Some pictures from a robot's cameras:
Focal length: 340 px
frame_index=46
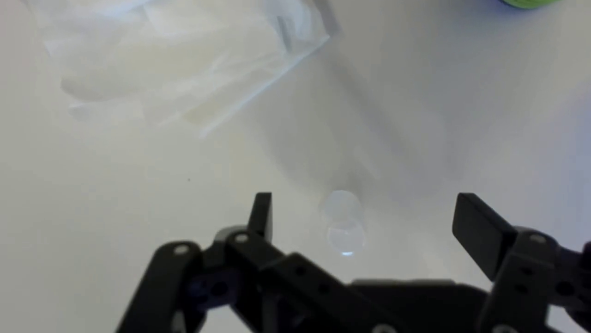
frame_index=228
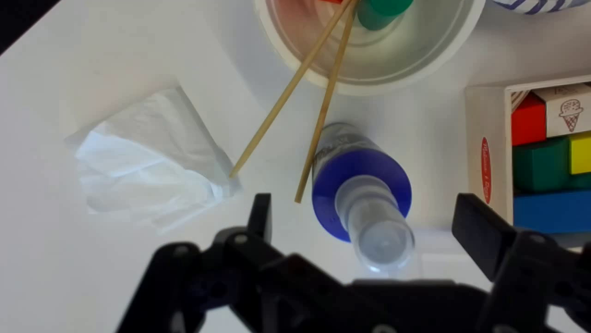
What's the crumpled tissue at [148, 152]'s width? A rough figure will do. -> 5 inches
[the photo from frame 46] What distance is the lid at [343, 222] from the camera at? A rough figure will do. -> 8 inches
